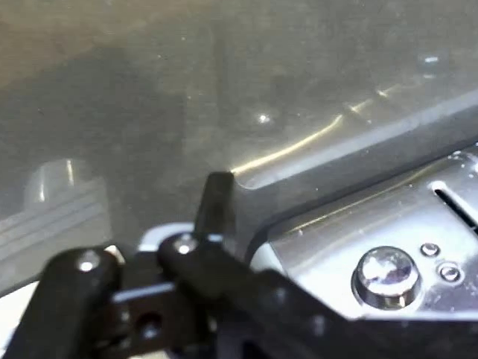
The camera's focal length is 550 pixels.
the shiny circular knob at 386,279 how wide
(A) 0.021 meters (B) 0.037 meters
B
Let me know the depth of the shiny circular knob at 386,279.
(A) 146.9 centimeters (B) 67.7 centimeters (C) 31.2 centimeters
C
